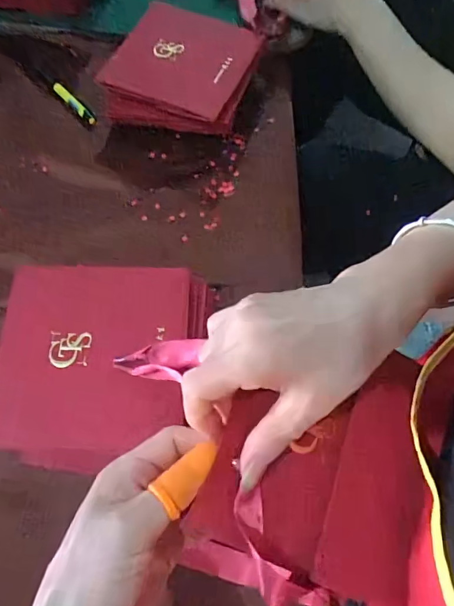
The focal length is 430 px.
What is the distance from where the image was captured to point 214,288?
0.400 metres

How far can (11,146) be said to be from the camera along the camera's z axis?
0.488 m

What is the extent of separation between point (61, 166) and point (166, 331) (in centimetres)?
25.5

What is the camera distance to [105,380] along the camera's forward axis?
313 millimetres

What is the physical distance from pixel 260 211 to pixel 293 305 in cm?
24.7

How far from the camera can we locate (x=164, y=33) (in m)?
0.461

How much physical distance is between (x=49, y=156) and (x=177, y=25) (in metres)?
0.195

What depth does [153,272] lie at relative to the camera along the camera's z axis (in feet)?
1.130

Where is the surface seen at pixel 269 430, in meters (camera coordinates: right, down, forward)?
(0.021, 0.063, 0.213)

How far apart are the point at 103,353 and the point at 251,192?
9.22 inches

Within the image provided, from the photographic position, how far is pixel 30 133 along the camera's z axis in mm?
491

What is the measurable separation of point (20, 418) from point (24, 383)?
24 millimetres

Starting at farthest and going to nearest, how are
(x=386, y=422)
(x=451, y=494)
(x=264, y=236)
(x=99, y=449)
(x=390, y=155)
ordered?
(x=390, y=155) → (x=264, y=236) → (x=99, y=449) → (x=386, y=422) → (x=451, y=494)

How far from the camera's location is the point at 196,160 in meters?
0.465

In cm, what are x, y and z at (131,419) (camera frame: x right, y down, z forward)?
(-6.7, 8.2, 30.4)

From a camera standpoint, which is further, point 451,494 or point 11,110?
point 11,110

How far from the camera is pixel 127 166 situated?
0.460 metres

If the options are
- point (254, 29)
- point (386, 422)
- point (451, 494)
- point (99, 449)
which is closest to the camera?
point (451, 494)

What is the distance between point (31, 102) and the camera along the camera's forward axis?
0.499m

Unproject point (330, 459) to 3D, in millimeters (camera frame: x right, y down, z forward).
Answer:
(58, 88, 243)

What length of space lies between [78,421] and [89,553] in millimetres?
128

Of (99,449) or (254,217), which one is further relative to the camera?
(254,217)

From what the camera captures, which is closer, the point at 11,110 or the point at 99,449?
the point at 99,449
